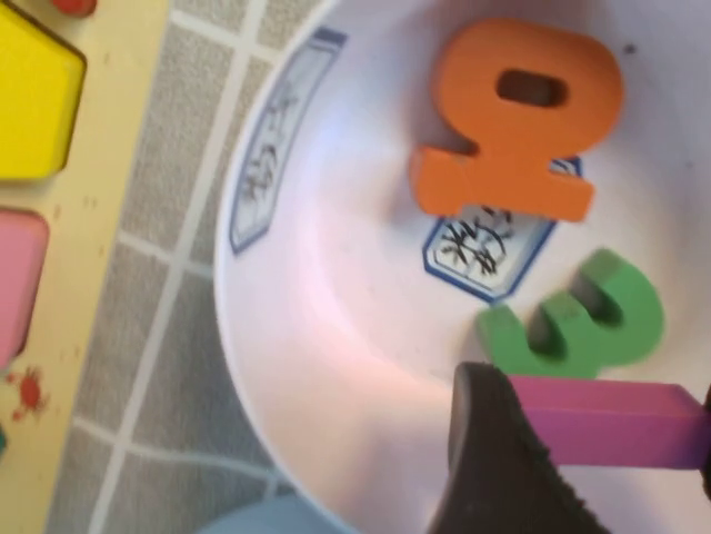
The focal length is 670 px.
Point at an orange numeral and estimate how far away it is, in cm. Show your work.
Position in the image: (517, 112)
Endpoints: (497, 208), (543, 26)
Apparent size = sqrt((543 - 497)^2 + (208 - 26)^2) = 188 px
Actual size: about 3.5 cm
Distance from the camera = focal length * actual size / apparent size = 670 * 3.5 / 188 = 12.5 cm
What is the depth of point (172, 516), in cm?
15.8
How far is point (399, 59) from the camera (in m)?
0.13
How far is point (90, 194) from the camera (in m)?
0.14
